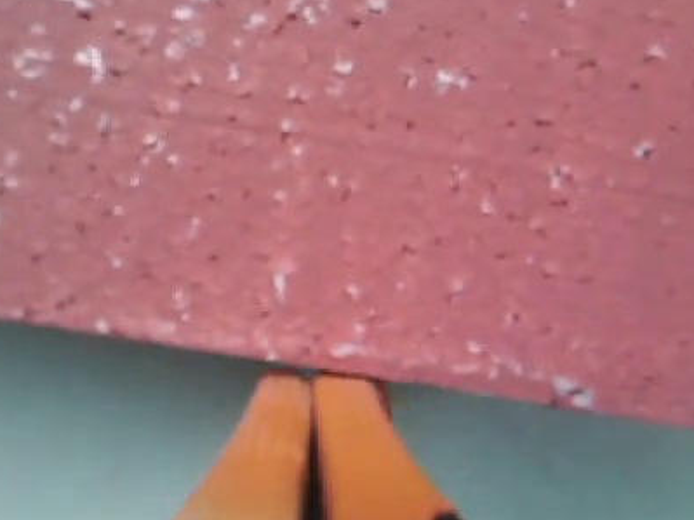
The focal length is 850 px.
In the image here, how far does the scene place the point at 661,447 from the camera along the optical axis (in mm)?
219

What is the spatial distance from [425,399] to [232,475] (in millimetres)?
131

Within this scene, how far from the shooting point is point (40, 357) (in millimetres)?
208

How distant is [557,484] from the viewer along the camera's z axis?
0.22 metres

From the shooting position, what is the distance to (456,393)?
21.6 cm

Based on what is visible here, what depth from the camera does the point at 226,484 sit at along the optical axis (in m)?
0.09

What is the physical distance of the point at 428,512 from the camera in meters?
0.08

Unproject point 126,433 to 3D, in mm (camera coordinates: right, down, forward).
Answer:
(-53, 42, 209)

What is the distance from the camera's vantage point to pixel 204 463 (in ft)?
0.69

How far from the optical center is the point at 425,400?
215 millimetres

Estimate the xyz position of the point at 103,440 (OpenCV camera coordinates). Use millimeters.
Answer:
(-59, 43, 208)

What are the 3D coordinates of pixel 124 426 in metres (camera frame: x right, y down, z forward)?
(-0.054, 0.040, 0.209)

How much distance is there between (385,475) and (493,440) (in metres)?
0.13

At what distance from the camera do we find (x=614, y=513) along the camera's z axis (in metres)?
0.22

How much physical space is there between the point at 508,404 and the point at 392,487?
13.5 centimetres

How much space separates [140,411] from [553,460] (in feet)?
0.33
